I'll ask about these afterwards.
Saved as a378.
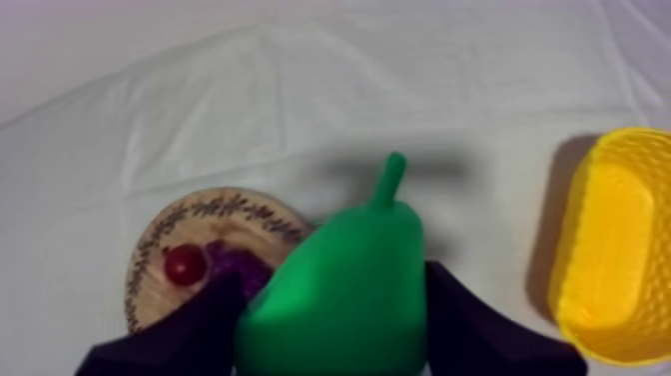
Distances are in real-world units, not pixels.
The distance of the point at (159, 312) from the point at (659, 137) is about 0.60 meters.
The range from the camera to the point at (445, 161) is 0.41 meters.
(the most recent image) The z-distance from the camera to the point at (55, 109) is 0.52 meters.
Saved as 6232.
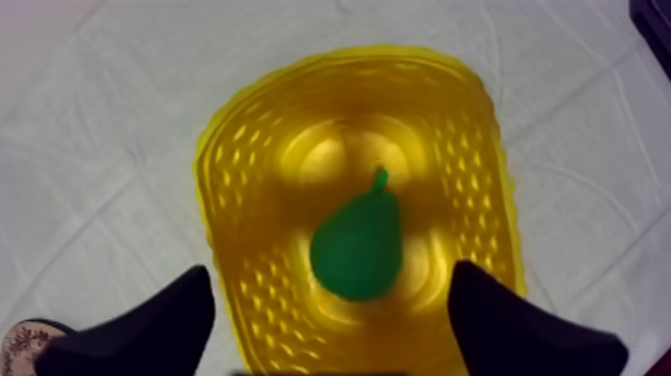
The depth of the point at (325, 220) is 0.31 meters.
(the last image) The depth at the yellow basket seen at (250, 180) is 0.27 meters.
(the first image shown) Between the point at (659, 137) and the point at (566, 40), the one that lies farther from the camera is the point at (566, 40).
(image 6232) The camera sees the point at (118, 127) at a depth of 0.32 meters.
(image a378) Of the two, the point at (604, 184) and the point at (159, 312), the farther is the point at (159, 312).
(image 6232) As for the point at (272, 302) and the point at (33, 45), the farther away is the point at (33, 45).
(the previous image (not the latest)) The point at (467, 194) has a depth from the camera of 0.40 meters.
